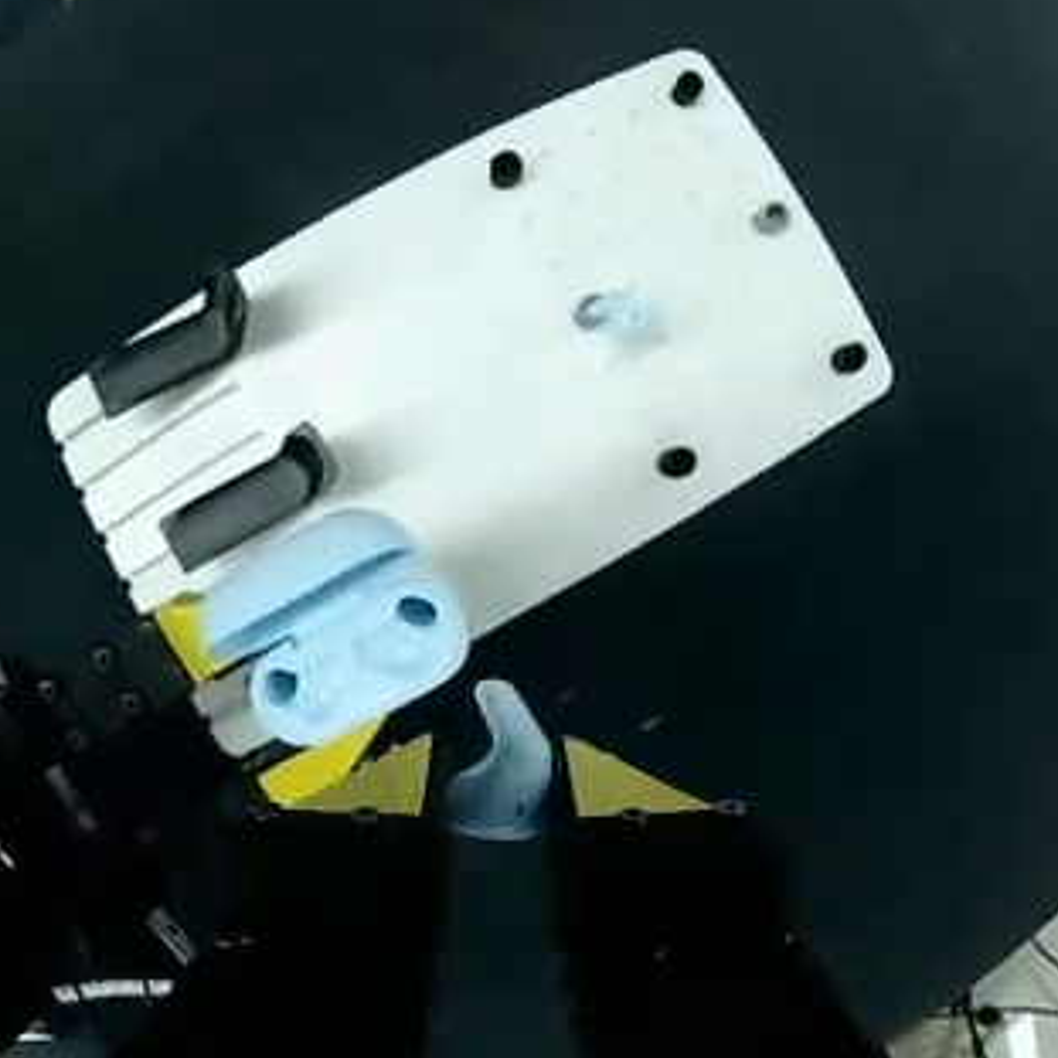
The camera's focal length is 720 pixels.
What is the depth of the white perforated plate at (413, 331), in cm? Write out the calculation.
Physical size ≈ 15.7 cm
Opposite edges: (359, 203), (571, 583)
Apparent size = √((571 − 359)² + (583 − 203)²) = 435 px
Depth = focal length × physical size ÷ apparent size = 720 × 15.7 ÷ 435 = 26.0 cm
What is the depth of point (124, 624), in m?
0.253
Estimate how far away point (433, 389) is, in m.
0.246
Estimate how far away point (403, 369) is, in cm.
24.6
